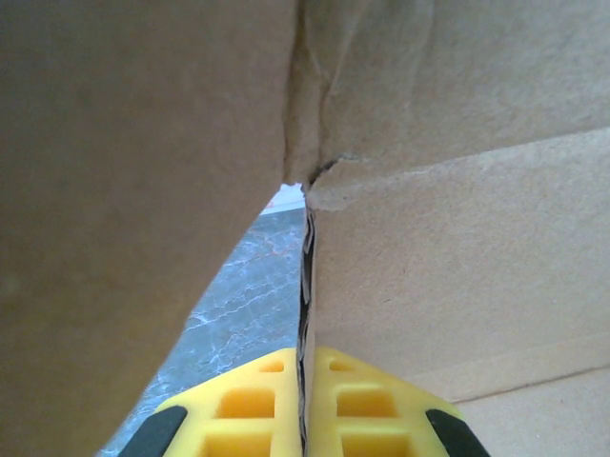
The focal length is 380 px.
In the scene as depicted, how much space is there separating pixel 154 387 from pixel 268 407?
0.215 meters

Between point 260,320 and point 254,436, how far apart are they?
0.232 m

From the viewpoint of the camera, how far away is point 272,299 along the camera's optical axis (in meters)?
0.299

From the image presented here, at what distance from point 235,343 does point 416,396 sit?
0.223 metres

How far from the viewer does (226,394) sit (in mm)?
70

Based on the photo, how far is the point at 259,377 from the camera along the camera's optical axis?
2.95 inches

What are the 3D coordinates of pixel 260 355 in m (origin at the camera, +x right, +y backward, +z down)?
(-0.028, -0.267, 0.090)

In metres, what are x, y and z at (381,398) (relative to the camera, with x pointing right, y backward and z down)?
(0.015, -0.070, 0.032)

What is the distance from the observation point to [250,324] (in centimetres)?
28.4

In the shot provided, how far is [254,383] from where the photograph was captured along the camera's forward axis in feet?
0.239

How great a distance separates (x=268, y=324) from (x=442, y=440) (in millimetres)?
237

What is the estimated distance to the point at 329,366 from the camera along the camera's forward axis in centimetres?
8.2

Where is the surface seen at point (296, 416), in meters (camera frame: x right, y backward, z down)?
(-0.001, -0.062, 0.031)

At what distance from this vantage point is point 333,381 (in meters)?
0.074

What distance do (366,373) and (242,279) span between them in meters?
0.245

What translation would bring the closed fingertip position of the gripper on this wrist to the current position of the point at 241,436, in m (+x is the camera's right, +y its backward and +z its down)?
(-0.010, 0.035, -0.002)

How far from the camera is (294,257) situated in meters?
0.328

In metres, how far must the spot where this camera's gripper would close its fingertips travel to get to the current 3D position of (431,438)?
0.042

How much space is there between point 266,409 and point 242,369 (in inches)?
0.41

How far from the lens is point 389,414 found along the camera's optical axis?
6.8cm
